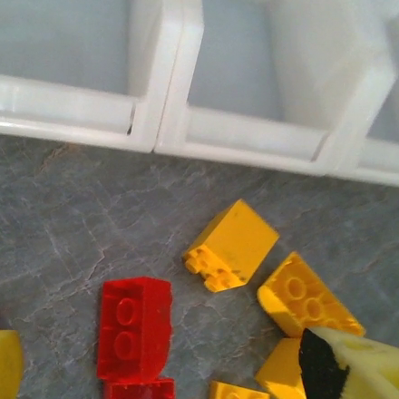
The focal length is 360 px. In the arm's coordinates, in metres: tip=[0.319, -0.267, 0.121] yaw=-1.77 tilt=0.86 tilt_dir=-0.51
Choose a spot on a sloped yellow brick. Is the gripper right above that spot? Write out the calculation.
Sloped yellow brick: at (230, 246)
Going straight down, the gripper lands at: (96, 348)
Offset right in the picture ≈ 0.066 m
Offset up in the picture ≈ 0.051 m
Picture right, in the arm's axes = (cos(yaw), sin(yaw)) = (cos(-1.77), sin(-1.77)) = (-0.198, -0.980)
Picture up, in the arm's axes = (-sin(yaw), cos(yaw)) = (0.980, -0.198)
Move = offset right · picture right + offset up · picture up = 0.066 · (-0.198, -0.980) + 0.051 · (0.980, -0.198) = (0.037, -0.075) m
Goal = tip + move = (0.319, -0.267) + (0.037, -0.075) = (0.356, -0.342) m
Distance to move = √(0.037² + (-0.075)²) = 0.084 m
Lined up (within 0.02 m)? 0.084 ≥ 0.02, so no
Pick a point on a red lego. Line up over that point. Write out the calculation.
Red lego: at (133, 327)
Going straight down, the gripper lands at: (96, 348)
Offset right in the picture ≈ 0.014 m
Offset up in the picture ≈ 0.009 m
Picture right, in the arm's axes = (cos(yaw), sin(yaw)) = (cos(-1.77), sin(-1.77)) = (-0.198, -0.980)
Picture up, in the arm's axes = (-sin(yaw), cos(yaw)) = (0.980, -0.198)
Move = offset right · picture right + offset up · picture up = 0.014 · (-0.198, -0.980) + 0.009 · (0.980, -0.198) = (0.006, -0.016) m
Goal = tip + move = (0.319, -0.267) + (0.006, -0.016) = (0.325, -0.283) m
Distance to move = √(0.006² + (-0.016)²) = 0.017 m
Lined up before the move (within 0.02 m)? 0.017 < 0.02, so yes
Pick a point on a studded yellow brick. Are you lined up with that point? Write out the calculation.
Studded yellow brick: at (309, 296)
Going straight down, the gripper lands at: (96, 348)
Offset right in the picture ≈ 0.124 m
Offset up in the picture ≈ 0.028 m
Picture right, in the arm's axes = (cos(yaw), sin(yaw)) = (cos(-1.77), sin(-1.77)) = (-0.198, -0.980)
Picture up, in the arm's axes = (-sin(yaw), cos(yaw)) = (0.980, -0.198)
Move = offset right · picture right + offset up · picture up = 0.124 · (-0.198, -0.980) + 0.028 · (0.980, -0.198) = (0.003, -0.127) m
Goal = tip + move = (0.319, -0.267) + (0.003, -0.127) = (0.322, -0.394) m
Distance to move = √(0.003² + (-0.127)²) = 0.127 m
Lined up (within 0.02 m)? 0.127 ≥ 0.02, so no
